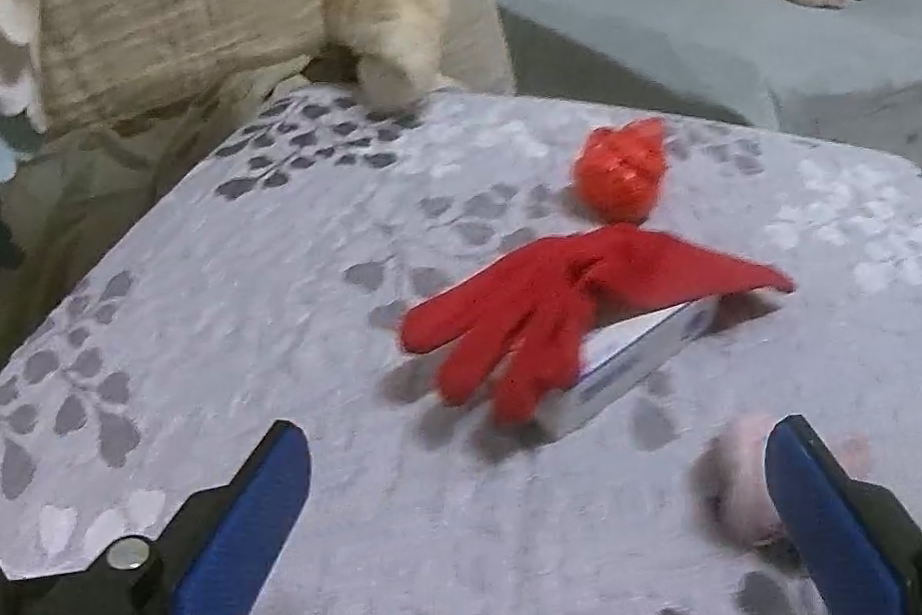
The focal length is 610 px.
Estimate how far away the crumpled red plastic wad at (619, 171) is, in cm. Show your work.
Real size ≈ 5.6 cm
Opposite edges: (571, 171), (666, 171)
Size in pixels = 666 − 571 = 95 px
Depth = focal length × real size ÷ size in pixels = 610 × 5.6 ÷ 95 = 36.0 cm
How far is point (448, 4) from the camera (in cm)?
45.0
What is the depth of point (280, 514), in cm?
9.7
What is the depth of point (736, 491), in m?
0.201
